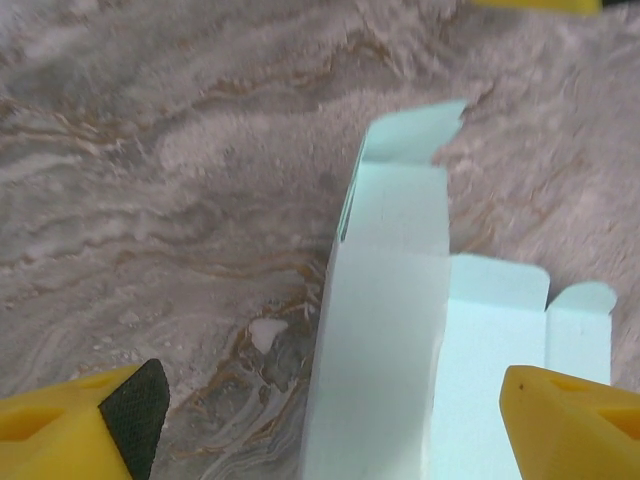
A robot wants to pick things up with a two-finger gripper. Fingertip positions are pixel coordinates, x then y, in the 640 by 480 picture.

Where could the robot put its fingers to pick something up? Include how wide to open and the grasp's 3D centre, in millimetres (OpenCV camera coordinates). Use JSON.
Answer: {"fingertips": [[581, 325], [588, 273]], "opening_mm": 34, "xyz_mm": [163, 37, 244]}

